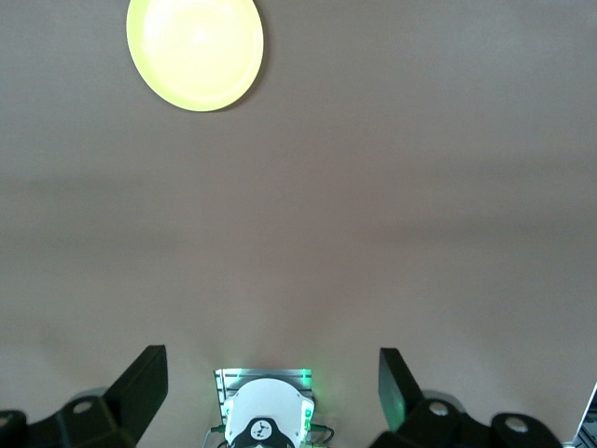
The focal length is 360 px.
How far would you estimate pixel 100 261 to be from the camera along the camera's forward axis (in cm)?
63.9

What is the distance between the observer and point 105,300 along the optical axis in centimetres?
66.9

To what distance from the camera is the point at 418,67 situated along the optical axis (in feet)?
1.681

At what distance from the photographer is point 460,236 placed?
61.0 centimetres

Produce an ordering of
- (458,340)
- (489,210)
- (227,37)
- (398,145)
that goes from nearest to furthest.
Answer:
(227,37)
(398,145)
(489,210)
(458,340)

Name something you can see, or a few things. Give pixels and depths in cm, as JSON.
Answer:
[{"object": "yellow plate", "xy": [196, 52], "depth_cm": 50.6}]

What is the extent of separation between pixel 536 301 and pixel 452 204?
260 mm

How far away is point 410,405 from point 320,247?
0.511 m

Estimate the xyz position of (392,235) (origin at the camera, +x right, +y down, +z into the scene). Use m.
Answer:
(0.155, 0.017, 0.611)

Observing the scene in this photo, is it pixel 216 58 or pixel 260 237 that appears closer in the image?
pixel 216 58

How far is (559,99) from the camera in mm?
525

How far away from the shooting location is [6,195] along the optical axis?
0.593 meters

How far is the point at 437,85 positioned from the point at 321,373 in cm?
56.6

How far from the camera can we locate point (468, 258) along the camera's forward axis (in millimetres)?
625

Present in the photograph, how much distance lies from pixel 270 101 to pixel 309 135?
0.076 m

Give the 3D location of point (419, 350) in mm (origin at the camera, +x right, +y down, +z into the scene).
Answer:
(231, 244, 701)

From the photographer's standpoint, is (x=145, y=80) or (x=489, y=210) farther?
(x=489, y=210)

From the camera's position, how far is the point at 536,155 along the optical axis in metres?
0.556
